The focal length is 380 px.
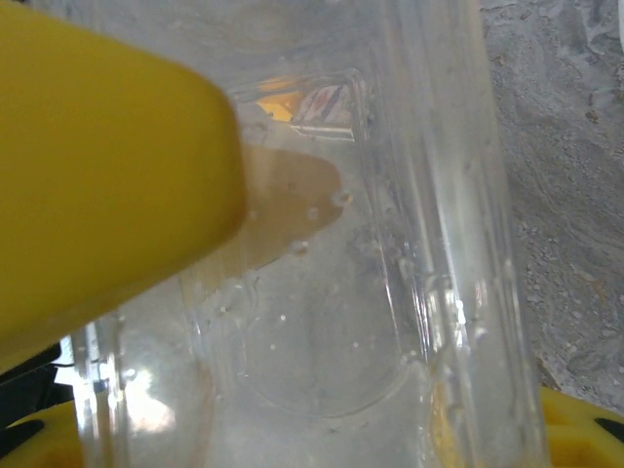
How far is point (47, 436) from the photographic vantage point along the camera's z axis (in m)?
0.059

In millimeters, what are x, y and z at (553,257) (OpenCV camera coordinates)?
(144, 14, 226)

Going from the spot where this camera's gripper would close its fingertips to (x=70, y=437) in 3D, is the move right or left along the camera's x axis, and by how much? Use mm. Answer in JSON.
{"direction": "left", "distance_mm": 39}

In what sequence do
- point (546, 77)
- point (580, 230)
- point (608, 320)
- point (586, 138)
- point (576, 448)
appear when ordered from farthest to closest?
point (546, 77)
point (586, 138)
point (580, 230)
point (608, 320)
point (576, 448)

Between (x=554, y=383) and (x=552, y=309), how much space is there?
4.0 cm

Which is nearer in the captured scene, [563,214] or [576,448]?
[576,448]

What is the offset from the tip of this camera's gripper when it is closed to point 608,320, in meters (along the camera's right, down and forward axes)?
(0.155, 0.010, 0.105)

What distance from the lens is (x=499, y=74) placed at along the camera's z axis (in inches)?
12.03

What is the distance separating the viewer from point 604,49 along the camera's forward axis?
265 mm

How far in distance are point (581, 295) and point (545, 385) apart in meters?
0.054

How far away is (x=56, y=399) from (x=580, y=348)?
41.3 cm

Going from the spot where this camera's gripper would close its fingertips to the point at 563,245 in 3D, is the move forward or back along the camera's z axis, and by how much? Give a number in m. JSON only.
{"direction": "forward", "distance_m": 0.133}

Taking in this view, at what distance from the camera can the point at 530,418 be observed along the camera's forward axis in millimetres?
62

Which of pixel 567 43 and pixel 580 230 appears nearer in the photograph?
pixel 580 230

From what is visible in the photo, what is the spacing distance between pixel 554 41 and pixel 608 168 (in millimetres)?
124

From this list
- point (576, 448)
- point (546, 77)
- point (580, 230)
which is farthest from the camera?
point (546, 77)

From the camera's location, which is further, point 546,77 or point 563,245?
point 546,77

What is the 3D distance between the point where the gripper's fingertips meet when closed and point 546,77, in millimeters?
298

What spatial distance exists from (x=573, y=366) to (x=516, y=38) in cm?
26.0

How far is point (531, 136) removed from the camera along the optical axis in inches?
10.53

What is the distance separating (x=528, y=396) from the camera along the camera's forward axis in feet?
0.223

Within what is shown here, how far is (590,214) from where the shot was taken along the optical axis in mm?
225

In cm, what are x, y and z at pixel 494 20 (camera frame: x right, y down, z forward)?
(16.1, -18.9, 33.4)

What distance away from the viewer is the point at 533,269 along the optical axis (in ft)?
0.754

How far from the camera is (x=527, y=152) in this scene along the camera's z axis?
0.867 ft

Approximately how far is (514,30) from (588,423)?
0.351m

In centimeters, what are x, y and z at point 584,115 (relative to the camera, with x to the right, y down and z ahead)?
(18.2, -8.0, 25.3)
